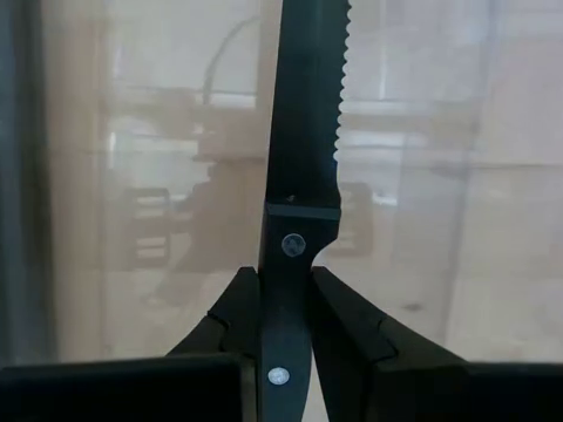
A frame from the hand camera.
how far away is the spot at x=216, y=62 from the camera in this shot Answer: around 13.7 cm
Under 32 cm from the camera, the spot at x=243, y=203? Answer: yes
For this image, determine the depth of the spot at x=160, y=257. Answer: around 14.7 cm
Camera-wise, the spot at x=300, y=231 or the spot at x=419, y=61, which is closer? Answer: the spot at x=300, y=231
